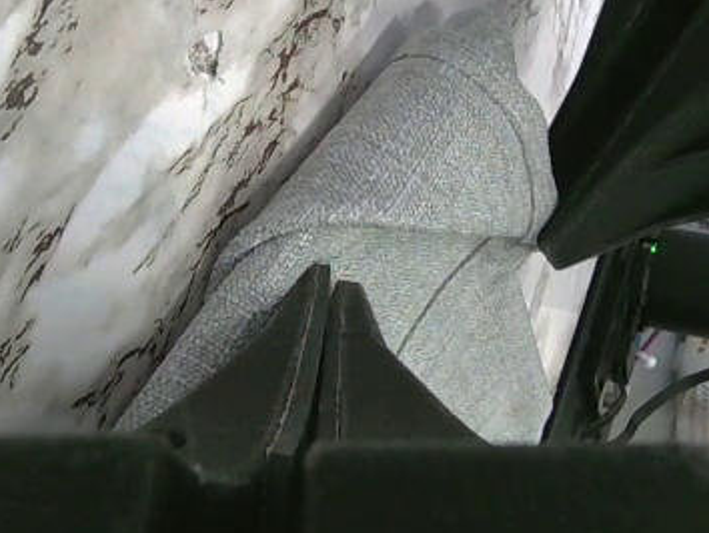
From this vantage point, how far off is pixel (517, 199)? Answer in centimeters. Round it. 17
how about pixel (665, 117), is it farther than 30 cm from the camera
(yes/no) No
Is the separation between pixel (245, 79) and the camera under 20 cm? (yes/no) Yes
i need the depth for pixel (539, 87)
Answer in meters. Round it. 0.27
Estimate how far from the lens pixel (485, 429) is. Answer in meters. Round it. 0.24
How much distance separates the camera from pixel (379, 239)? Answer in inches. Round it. 6
